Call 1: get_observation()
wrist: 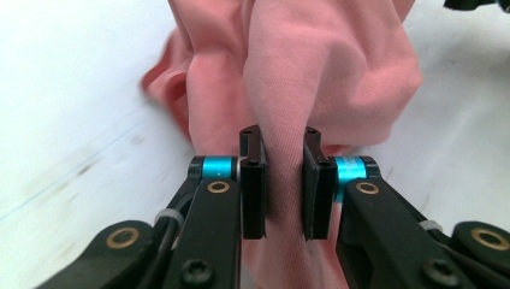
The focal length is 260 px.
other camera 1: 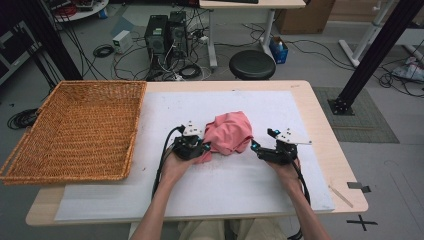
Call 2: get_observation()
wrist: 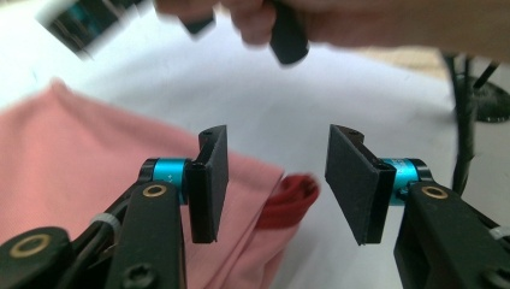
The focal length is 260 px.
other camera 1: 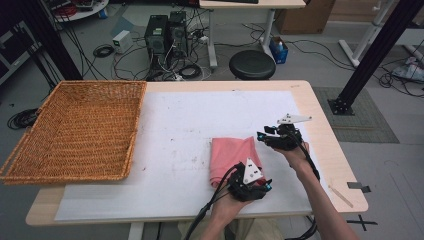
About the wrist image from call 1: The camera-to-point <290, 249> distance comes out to 8.6 centimeters.
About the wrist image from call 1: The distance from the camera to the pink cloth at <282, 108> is 9.1 centimeters.
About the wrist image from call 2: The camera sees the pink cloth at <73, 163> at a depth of 16.0 centimeters.
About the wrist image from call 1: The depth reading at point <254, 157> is 8.2 centimeters.
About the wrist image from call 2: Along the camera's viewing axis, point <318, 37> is 18.8 centimeters out.
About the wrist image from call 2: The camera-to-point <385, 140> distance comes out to 18.0 centimeters.
